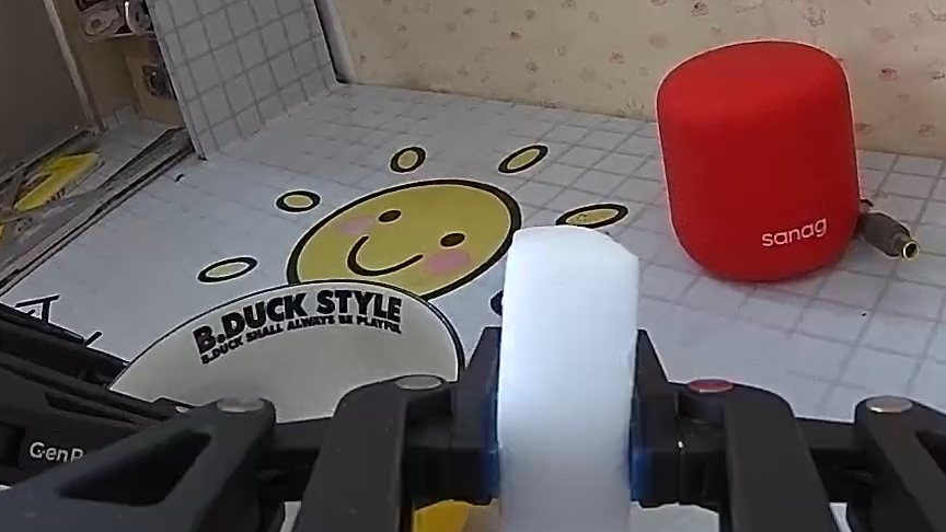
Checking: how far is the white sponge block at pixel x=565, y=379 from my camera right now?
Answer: Roughly 0.098 metres.
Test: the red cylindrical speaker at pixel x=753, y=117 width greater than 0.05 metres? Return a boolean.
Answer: True
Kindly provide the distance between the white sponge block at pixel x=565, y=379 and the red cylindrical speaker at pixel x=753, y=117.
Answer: My estimate is 0.205 metres.
